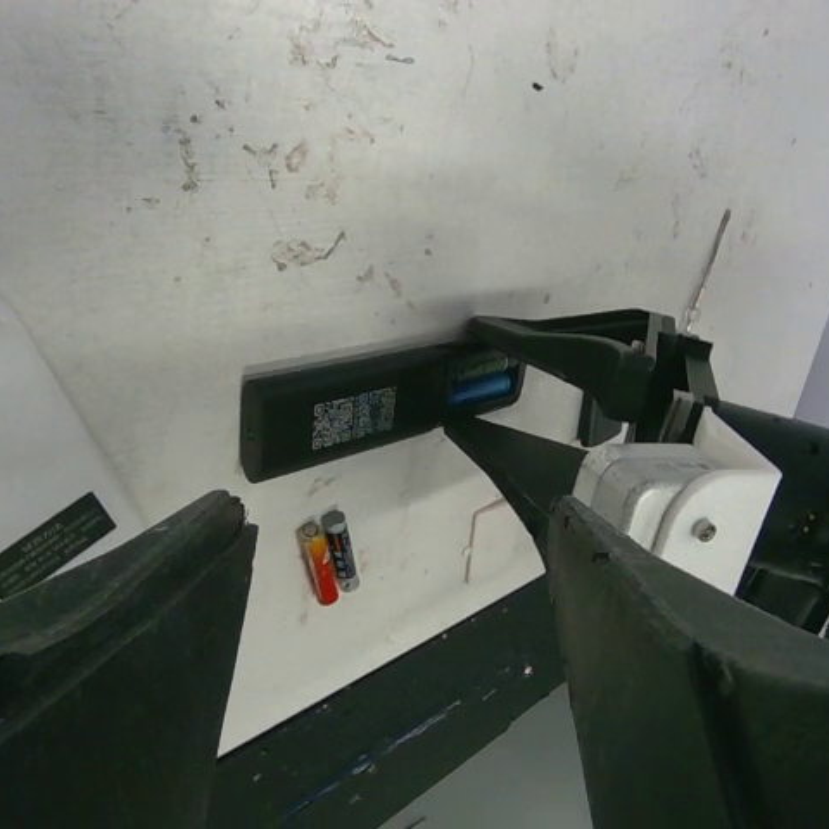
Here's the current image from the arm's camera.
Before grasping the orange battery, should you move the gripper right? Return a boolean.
False
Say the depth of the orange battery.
I'd estimate 31.1 centimeters.
